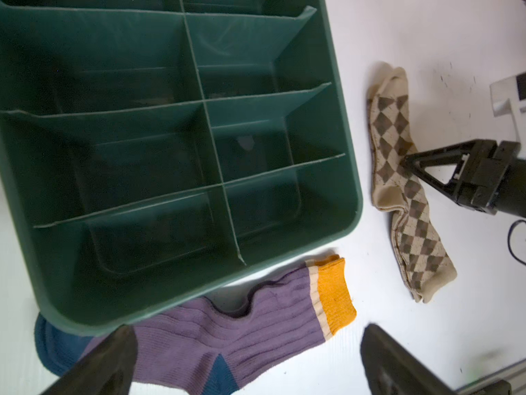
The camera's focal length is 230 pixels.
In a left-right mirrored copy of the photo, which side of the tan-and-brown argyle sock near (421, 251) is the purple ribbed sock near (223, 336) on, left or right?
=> right
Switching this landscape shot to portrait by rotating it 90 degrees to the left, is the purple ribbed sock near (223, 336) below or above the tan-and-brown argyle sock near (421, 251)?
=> below
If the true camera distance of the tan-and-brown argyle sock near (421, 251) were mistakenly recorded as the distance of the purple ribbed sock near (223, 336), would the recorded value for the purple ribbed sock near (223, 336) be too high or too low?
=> too high
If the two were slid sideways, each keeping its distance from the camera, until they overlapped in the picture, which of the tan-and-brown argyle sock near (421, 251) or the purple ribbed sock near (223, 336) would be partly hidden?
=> the tan-and-brown argyle sock
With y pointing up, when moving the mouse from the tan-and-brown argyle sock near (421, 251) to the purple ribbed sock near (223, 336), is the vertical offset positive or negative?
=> negative
